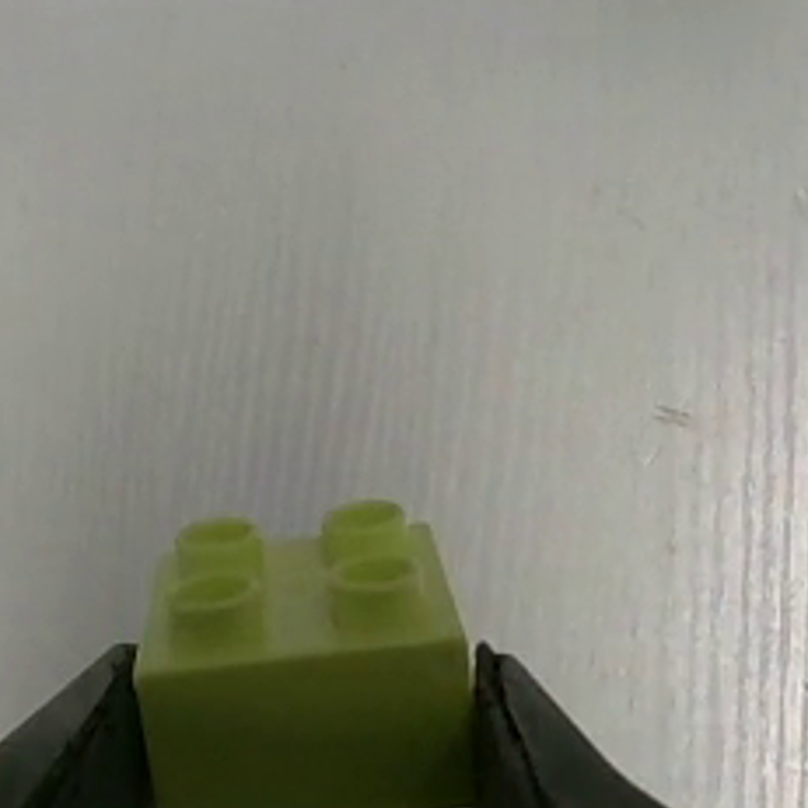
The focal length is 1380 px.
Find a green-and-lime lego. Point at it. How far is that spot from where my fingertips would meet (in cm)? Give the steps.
Where the fingertips would meet: at (317, 684), depth ≈ 14.9 cm
Green-and-lime lego: at (299, 669), depth ≈ 12.7 cm
Forward = object depth - fingertip depth = 12.7 - 14.9 = -2.2 cm
Right of the fingertips ≈ -0.1 cm
Down from the fingertips ≈ -0.4 cm
Straight-line distance = √(forward² + right² + down²) = √((-2.2)² + (-0.1)² + (-0.4)²) = 2.2 cm
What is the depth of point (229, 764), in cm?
13.1
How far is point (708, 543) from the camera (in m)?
0.265
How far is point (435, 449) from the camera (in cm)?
27.4
